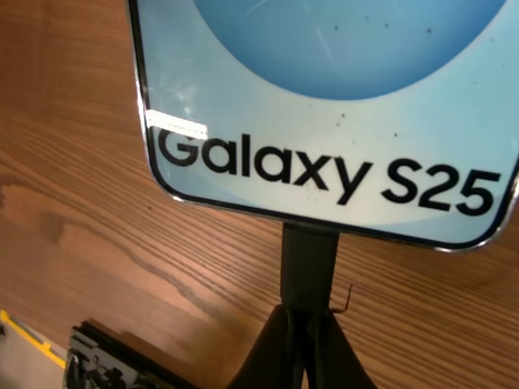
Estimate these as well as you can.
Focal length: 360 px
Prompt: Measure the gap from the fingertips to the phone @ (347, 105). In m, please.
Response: 0.06 meters

